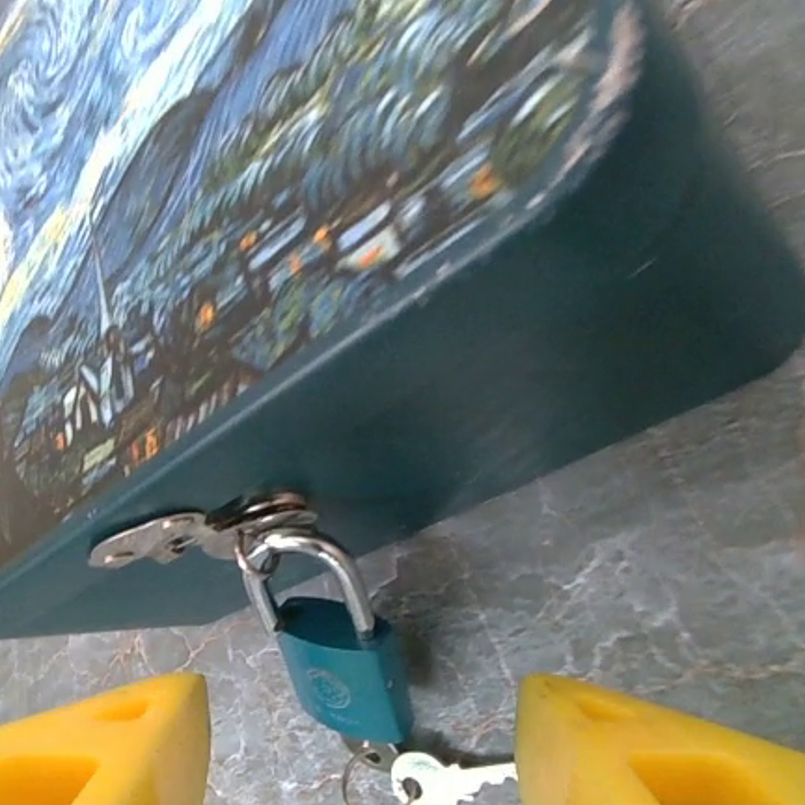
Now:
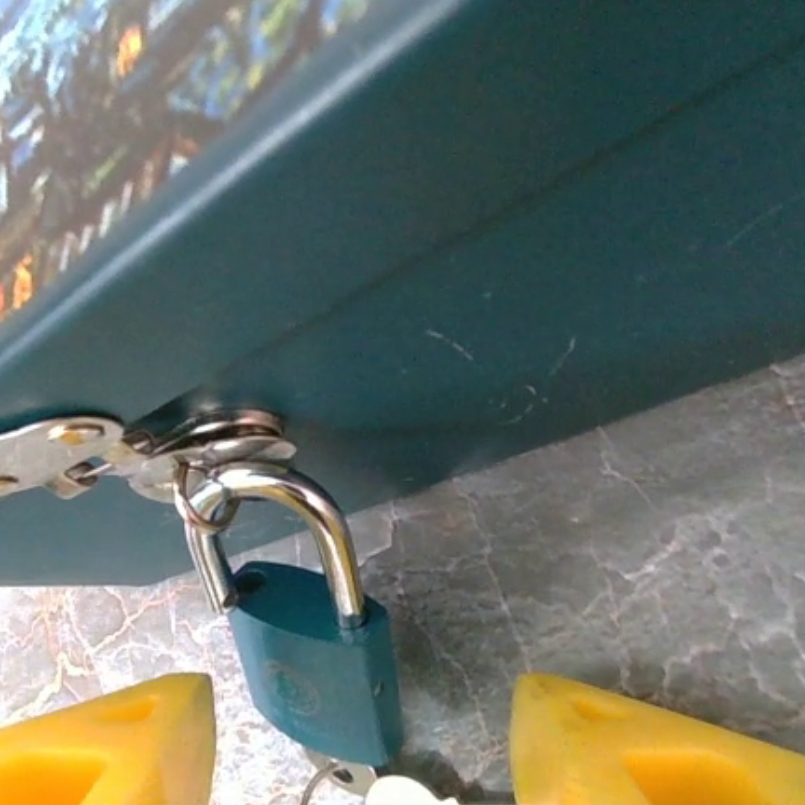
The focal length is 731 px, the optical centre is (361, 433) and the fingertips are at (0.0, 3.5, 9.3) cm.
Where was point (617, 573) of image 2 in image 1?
[558, 585]
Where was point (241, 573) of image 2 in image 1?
[284, 606]
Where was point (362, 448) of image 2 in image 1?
[364, 509]
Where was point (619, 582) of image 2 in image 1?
[560, 591]
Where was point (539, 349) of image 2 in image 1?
[482, 438]
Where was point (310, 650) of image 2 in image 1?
[339, 658]
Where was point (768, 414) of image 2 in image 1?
[650, 463]
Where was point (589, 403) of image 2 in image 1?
[524, 464]
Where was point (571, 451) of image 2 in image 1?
[520, 497]
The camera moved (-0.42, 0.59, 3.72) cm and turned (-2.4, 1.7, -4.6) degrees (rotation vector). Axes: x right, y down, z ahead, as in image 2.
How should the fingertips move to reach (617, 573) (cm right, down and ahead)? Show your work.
In image 1: (558, 585)
Lens distortion: small
With the camera's turn undone = (558, 585) rotated by (2.4, -1.7, 4.6) degrees = (522, 567)
Parallax in x = 522 - 617 = -95 px
Pixels from centre = 522 - 361 = 161 px
Depth = (focal length · move right - pixels from centre · move ahead) / parallax = (731 · (-0.42) - 161 · 3.72) / (-95) = (-307.02 - 598.92) / (-95) = -905.94 / (-95) = 9.5 cm
Right of the camera = (x - centre x) · depth / focal length = (617 - 361) · 9.5 / 731 = 3.3 cm
Down from the camera = (y - centre y) · depth / focal length = (573 - 433) · 9.5 / 731 = 1.8 cm
Offset = (right, down, depth) - fingertips = (3.3, 1.8, 9.5) - (0.0, 3.5, 9.3) = (3.3, -1.7, 0.2) cm
Between the fingers? maybe
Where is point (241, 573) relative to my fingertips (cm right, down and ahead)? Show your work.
In image 1: (284, 606)
Lens distortion: small
With the camera's turn undone = (284, 606) rotated by (2.4, -1.7, 4.6) degrees = (250, 567)
Parallax in x = 250 - 241 = 9 px, too small to triangulate
Depth ≈ 10.8 cm
Right of the camera = (x - centre x) · depth / focal length = (241 - 361) · 10.8 / 731 = -1.8 cm
Down from the camera = (y - centre y) · depth / focal length = (573 - 433) · 10.8 / 731 = 2.1 cm
Offset = (right, down, depth) - fingertips = (-1.8, 2.1, 10.8) - (0.0, 3.5, 9.3) = (-1.8, -1.4, 1.5) cm
Between the fingers? no
